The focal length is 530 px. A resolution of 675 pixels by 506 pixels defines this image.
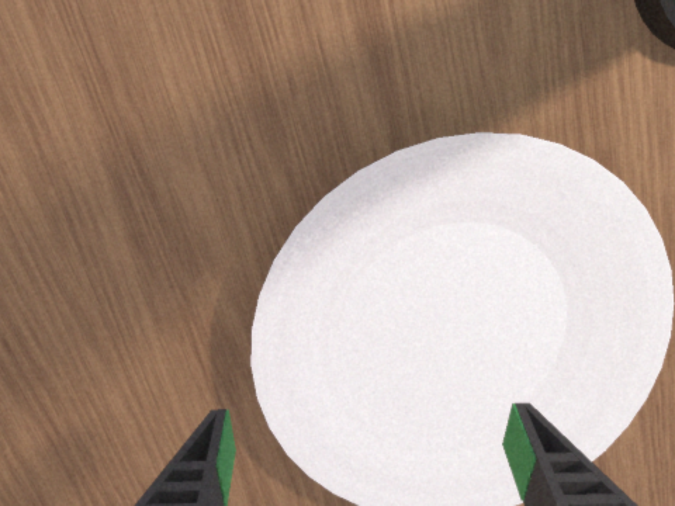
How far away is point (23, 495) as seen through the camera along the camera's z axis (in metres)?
0.302

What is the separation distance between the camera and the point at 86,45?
231 mm

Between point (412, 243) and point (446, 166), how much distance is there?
0.045m

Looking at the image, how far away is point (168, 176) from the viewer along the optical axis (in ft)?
0.829

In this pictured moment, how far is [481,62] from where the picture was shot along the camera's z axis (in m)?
0.251

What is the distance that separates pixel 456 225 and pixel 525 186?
1.48 inches

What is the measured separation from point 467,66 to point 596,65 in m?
0.063

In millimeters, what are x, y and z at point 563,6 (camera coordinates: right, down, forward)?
(103, -113, 246)

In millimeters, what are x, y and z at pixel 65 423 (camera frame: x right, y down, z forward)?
(-149, 94, 290)

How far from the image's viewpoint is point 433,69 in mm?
249

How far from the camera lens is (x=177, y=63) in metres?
0.237

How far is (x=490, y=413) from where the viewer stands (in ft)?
1.020

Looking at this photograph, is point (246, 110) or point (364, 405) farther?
point (364, 405)

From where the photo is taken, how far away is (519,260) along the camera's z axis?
0.922 feet

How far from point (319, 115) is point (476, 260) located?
109mm

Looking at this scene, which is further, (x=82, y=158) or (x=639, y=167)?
(x=639, y=167)
